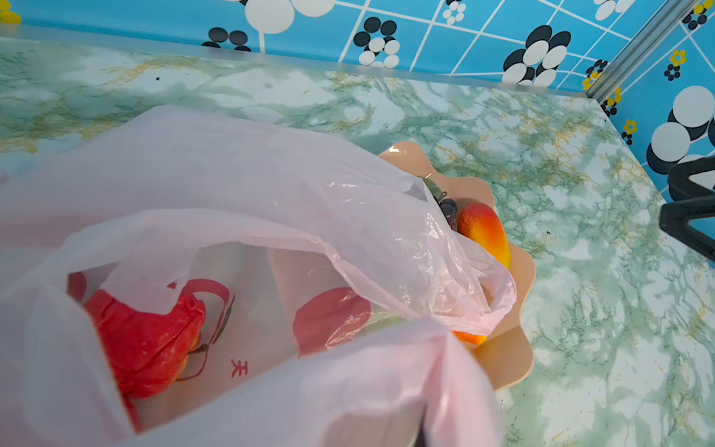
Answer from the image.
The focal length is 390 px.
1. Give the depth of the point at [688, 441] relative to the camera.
414 millimetres.
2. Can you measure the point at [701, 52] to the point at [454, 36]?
504 millimetres.
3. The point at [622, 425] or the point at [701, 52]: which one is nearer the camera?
The point at [622, 425].
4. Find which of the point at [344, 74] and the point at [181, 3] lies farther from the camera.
The point at [344, 74].
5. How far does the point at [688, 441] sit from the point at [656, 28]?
683 millimetres.
